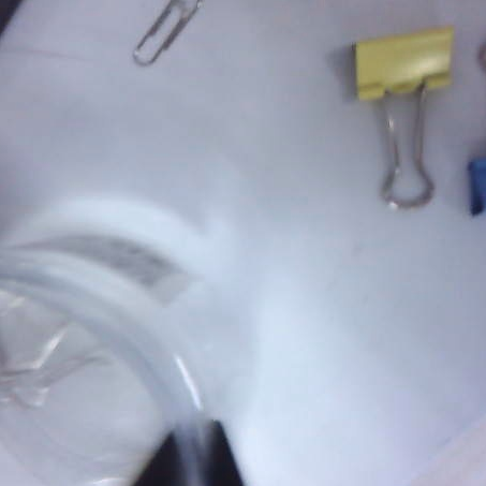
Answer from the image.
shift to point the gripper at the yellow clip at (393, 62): right 4.8 cm, then up 5.7 cm
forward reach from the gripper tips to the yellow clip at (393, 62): 7.7 cm
